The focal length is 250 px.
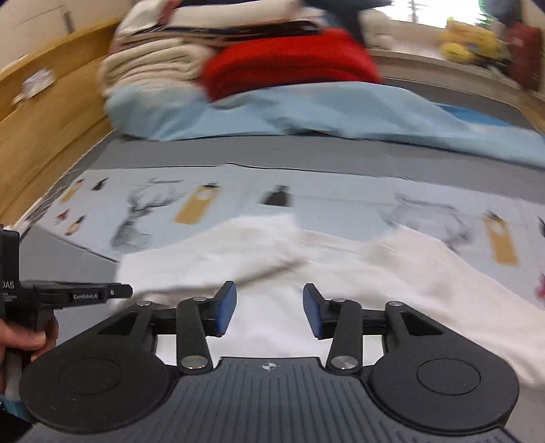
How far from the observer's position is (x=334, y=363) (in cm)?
5.7

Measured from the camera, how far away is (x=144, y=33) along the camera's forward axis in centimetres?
68.8

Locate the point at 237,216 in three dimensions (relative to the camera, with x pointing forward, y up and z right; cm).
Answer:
(48.2, 2.4, -6.1)

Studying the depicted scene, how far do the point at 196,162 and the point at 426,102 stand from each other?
0.661 meters

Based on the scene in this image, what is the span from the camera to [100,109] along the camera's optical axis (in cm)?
95.5

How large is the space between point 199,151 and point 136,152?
11.94 inches

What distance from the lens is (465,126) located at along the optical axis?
55.7 centimetres

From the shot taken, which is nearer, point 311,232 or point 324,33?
point 311,232

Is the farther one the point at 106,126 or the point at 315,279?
the point at 106,126

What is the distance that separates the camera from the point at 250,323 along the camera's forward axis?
0.327 meters

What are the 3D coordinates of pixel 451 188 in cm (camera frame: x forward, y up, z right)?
(43.4, 8.5, 38.1)

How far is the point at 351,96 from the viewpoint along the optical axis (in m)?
0.590

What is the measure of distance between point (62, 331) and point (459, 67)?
1631mm

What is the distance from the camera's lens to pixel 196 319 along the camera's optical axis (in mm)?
81

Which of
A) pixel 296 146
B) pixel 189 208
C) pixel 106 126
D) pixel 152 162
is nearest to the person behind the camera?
pixel 189 208

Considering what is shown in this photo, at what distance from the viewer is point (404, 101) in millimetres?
534

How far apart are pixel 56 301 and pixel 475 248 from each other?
0.573 meters

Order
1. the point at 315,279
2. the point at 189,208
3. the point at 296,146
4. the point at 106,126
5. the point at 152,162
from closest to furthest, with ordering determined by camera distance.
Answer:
the point at 315,279 → the point at 189,208 → the point at 296,146 → the point at 152,162 → the point at 106,126

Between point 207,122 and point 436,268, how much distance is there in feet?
2.508

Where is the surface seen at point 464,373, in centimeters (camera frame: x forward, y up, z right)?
(4.2, -3.7, 4.9)

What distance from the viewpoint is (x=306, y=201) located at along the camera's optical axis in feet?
1.576

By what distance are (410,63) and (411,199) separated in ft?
2.902
